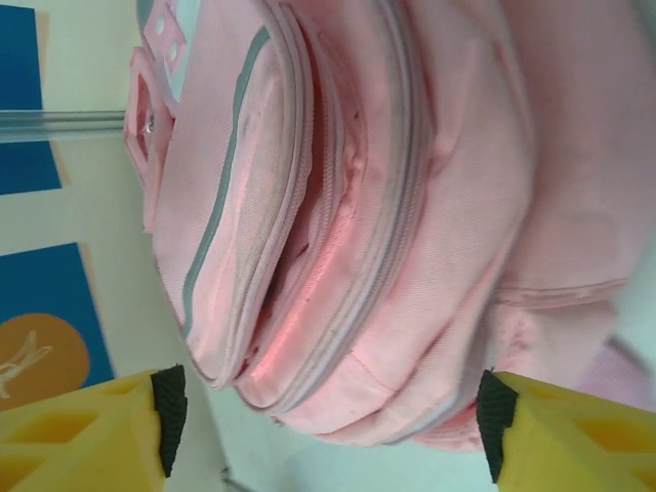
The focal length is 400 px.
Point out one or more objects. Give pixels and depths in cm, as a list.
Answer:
- bag (410, 205): 14.4 cm
- zipper gaping slightly (309, 196): 15.9 cm

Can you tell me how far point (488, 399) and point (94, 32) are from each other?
0.731 metres

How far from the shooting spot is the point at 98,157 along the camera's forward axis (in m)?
0.796

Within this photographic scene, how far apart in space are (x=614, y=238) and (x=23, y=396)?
31.65 inches

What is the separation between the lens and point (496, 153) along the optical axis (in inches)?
5.40

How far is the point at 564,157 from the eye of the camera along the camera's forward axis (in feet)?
0.497

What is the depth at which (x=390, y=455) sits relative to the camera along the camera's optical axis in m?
0.327

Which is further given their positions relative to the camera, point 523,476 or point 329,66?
point 329,66

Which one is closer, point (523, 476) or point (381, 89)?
point (523, 476)

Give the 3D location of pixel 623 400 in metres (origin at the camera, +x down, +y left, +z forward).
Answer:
(0.069, -0.133, 0.178)

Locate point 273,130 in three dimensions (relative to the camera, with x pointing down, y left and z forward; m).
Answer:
(-0.042, 0.019, 0.148)

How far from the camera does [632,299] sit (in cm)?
16.9

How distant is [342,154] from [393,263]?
0.147 ft

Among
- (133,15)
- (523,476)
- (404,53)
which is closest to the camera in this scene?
(523,476)

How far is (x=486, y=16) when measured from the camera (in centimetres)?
14.2

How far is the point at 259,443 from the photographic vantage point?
0.570 m

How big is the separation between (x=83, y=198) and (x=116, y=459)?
2.716 feet

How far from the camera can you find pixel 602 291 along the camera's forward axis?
153mm
